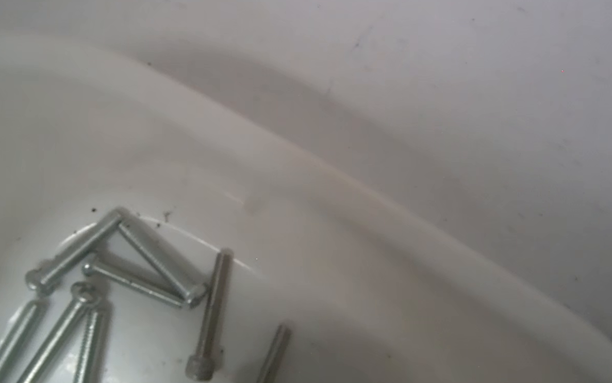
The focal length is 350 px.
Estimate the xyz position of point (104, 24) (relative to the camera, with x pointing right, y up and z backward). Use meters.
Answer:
(-0.070, 0.054, -0.114)

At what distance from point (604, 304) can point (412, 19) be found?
4.24 inches

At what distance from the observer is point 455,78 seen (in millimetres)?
135

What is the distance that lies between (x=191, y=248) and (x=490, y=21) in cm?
12.5

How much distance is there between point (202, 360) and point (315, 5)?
0.12 m

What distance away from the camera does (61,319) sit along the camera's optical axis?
88 mm

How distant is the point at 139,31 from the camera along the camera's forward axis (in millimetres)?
116

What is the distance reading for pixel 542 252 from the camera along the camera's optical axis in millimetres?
130

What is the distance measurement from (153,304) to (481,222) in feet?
0.36

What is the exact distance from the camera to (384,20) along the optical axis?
5.28 inches

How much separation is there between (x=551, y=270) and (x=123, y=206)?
139mm

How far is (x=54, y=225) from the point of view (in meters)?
0.09

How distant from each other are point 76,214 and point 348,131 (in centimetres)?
9.1

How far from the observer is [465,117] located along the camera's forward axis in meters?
0.13

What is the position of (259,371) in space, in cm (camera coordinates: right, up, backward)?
(-1.4, -5.1, -10.0)

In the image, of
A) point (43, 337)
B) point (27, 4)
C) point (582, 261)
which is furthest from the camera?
point (582, 261)

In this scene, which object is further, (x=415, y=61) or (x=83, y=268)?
(x=415, y=61)

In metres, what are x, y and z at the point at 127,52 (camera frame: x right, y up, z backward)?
(-0.062, 0.044, -0.114)

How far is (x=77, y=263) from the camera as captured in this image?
0.09 m

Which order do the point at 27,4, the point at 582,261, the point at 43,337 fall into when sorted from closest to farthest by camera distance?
1. the point at 43,337
2. the point at 27,4
3. the point at 582,261

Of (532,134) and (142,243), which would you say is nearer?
(142,243)

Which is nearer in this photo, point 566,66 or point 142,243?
point 142,243

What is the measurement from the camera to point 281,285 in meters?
0.10
